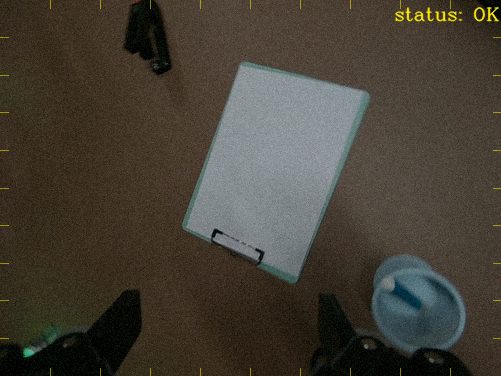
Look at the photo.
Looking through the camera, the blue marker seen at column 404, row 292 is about 385 mm away.
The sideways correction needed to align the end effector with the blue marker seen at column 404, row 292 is 207 mm to the right.
